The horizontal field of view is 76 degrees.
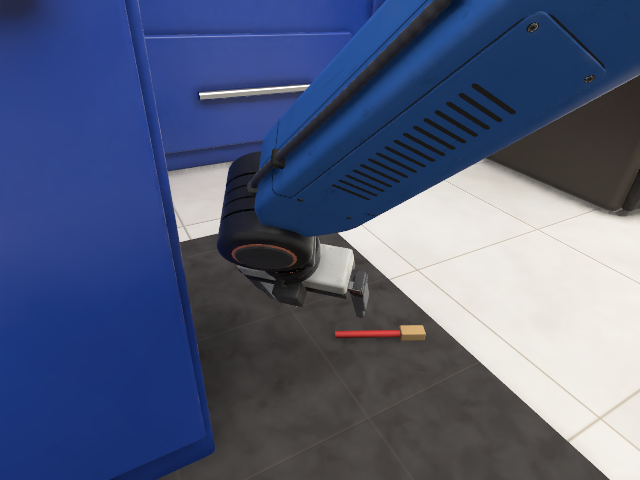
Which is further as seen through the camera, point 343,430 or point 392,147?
point 343,430

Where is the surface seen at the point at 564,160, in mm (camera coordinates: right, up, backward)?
(717, 233, -1211)

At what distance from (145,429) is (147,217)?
0.245 meters

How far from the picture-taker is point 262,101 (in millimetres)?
1300

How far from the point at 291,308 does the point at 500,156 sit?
1009 millimetres

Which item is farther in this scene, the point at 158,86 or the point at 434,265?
the point at 158,86

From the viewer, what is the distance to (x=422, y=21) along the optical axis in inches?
6.69

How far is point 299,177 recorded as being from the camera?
0.257m

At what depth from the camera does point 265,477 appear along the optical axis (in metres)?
0.500

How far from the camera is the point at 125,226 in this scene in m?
0.315

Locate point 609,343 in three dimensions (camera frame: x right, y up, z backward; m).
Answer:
(0.507, -0.181, -0.723)

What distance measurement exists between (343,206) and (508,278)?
71.1cm

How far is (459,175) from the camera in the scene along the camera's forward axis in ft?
4.413

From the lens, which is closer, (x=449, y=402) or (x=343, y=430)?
(x=343, y=430)

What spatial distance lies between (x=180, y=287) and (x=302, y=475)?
0.963 ft

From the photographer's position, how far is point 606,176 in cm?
112.0

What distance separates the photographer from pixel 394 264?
90.5 centimetres

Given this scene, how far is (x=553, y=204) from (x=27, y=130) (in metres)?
1.263

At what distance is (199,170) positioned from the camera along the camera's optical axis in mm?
1306

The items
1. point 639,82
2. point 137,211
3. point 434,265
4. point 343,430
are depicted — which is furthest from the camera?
point 639,82

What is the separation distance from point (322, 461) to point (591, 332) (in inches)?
21.58

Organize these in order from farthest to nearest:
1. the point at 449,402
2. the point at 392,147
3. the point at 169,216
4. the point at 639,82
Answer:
the point at 639,82, the point at 449,402, the point at 169,216, the point at 392,147

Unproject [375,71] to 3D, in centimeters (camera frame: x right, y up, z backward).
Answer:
(2.6, 7.9, -19.4)
